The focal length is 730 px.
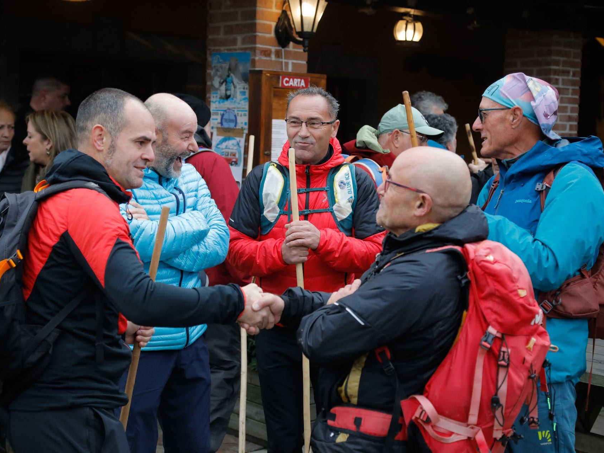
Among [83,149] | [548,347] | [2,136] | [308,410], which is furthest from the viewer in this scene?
[2,136]

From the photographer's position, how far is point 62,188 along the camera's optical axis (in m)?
2.22

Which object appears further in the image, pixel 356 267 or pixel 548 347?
pixel 356 267

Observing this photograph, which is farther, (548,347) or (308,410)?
(308,410)

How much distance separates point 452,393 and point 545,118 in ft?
4.23

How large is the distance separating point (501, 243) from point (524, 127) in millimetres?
615

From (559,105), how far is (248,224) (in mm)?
5668

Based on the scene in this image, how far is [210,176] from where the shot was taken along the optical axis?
426 centimetres

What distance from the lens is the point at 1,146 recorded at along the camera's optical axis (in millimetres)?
5247

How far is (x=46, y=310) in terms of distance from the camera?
7.26ft

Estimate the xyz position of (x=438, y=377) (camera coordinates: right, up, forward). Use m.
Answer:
(0.39, -0.43, 2.07)

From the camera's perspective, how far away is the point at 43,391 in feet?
7.28

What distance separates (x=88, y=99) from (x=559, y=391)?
1.97 meters

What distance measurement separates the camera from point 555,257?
2.53 meters

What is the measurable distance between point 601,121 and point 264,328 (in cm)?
1096

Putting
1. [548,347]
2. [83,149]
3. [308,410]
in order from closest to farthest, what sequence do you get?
[548,347] → [83,149] → [308,410]

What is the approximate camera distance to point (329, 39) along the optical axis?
8.42 metres

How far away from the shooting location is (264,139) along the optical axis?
5.85 metres

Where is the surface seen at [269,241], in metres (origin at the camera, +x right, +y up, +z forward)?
(-0.14, -0.07, 3.29)

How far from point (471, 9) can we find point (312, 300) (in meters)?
5.73

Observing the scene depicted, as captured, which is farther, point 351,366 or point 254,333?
point 254,333

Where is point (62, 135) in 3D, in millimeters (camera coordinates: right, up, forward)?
(-1486, 568, 4582)

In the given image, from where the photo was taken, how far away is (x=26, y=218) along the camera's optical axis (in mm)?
2181
